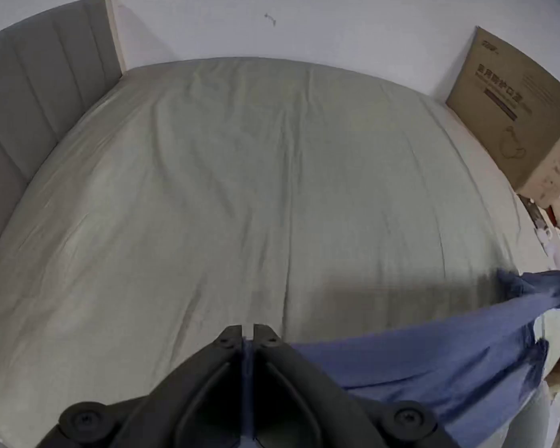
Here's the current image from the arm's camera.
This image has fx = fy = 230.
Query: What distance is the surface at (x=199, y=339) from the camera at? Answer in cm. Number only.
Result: 20.4
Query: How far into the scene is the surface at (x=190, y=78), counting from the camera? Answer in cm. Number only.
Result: 54.7
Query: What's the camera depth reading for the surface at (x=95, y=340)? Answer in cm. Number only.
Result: 17.4
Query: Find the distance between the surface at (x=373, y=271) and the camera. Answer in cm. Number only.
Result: 28.1
